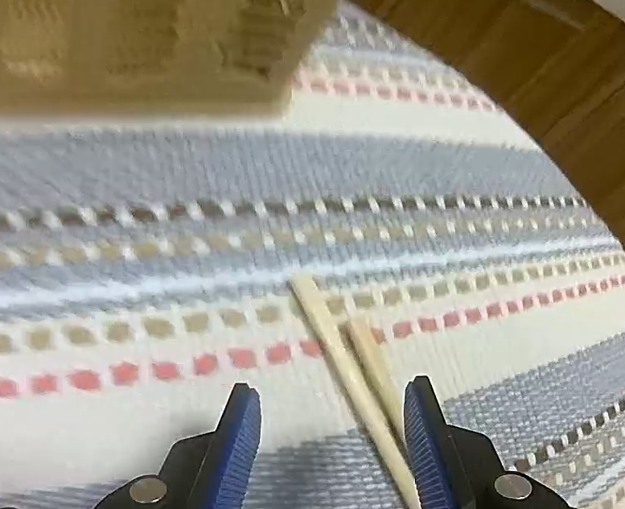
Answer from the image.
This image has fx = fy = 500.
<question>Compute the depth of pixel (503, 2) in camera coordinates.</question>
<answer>~46 cm.</answer>
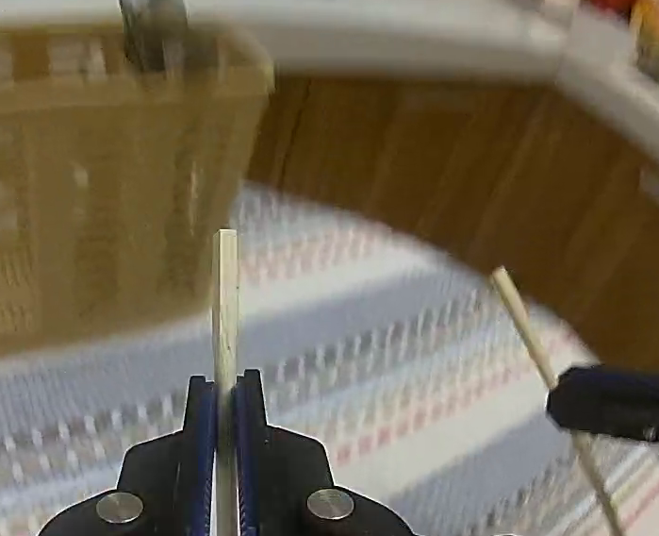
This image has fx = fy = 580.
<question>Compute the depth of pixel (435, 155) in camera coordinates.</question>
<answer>~76 cm.</answer>
